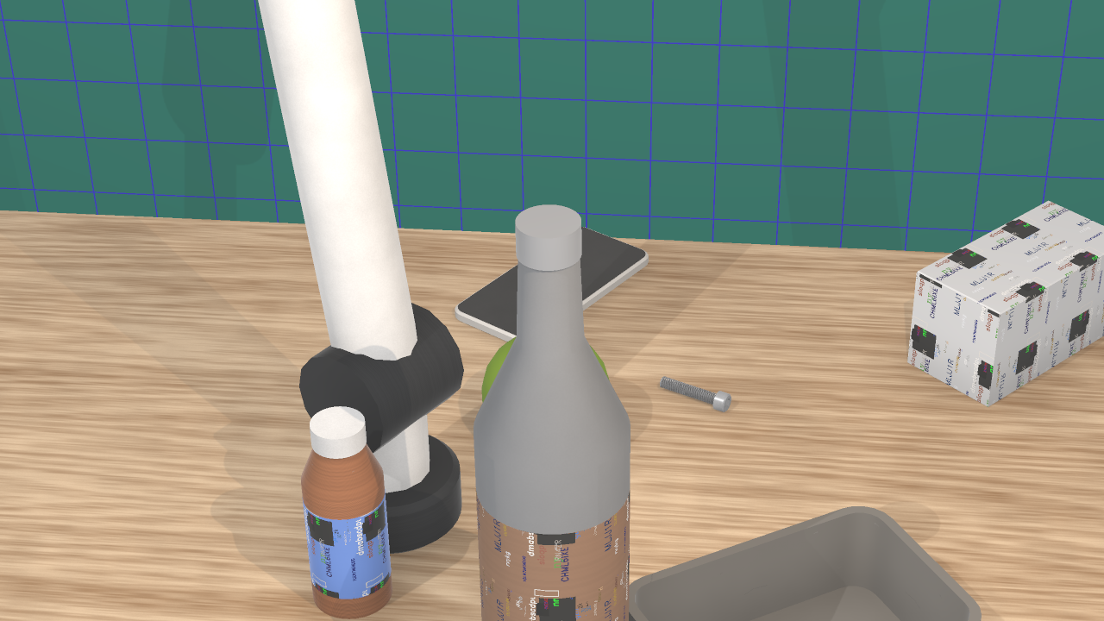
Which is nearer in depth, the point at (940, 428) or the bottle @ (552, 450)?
The bottle @ (552, 450)
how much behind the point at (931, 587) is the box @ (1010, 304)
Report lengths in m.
0.18 meters
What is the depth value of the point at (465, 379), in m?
1.31 meters
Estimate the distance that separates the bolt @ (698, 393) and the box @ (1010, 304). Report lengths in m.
0.21 meters
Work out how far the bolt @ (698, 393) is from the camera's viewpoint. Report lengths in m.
1.28 meters
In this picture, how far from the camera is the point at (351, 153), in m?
1.05 meters
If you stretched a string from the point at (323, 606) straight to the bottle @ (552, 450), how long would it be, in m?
0.26 meters
